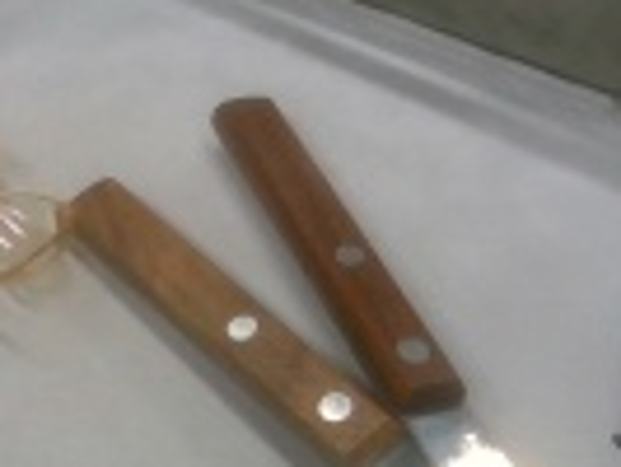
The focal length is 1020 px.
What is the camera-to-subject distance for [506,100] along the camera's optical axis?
25.2 cm

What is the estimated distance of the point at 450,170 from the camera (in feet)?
0.781

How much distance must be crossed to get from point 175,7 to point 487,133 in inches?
4.20

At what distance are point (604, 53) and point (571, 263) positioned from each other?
0.053 m

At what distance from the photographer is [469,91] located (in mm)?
256

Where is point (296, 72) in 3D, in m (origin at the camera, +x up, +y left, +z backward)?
(0.043, 0.004, -0.270)

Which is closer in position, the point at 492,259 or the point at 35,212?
the point at 492,259

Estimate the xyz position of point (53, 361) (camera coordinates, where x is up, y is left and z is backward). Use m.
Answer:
(-0.027, 0.055, -0.212)

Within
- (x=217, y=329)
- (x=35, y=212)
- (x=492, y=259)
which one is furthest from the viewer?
(x=35, y=212)

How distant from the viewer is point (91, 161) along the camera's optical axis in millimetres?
255

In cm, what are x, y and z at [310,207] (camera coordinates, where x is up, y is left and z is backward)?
(0.6, 0.1, -21.7)

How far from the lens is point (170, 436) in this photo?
0.197 meters

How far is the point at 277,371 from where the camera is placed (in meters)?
0.190

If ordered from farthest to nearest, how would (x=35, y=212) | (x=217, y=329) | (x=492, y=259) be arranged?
1. (x=35, y=212)
2. (x=492, y=259)
3. (x=217, y=329)

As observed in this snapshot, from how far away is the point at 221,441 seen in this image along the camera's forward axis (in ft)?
0.641

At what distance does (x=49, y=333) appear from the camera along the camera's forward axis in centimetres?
21.8

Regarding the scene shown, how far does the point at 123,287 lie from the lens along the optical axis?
0.224m

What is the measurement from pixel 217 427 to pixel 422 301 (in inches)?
1.96

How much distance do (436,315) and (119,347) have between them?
6.6 centimetres

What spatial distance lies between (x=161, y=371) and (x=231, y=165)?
0.061 m

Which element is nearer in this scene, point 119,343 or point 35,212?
point 119,343

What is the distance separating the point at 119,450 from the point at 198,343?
2.6 centimetres
